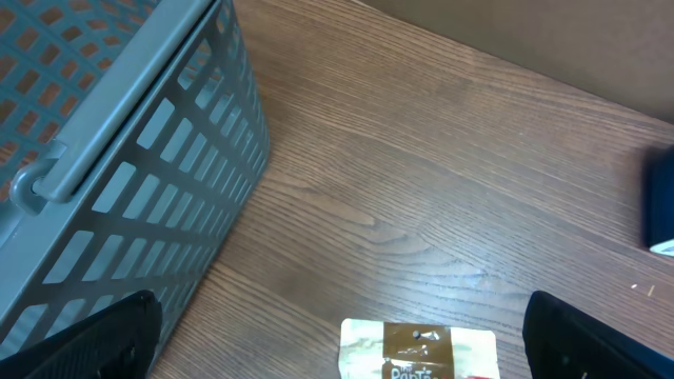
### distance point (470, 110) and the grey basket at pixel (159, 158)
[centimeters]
35.7 centimeters

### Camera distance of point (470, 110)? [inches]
16.4 inches

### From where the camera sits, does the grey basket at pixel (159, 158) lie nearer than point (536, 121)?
yes

